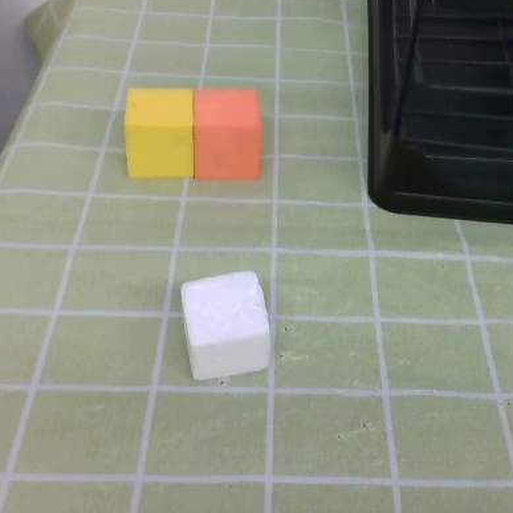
the white cube at (227, 325) depth (from camera): 14 inches
spatial distance the white cube at (227, 325) to the black rack at (483, 135): 8 inches
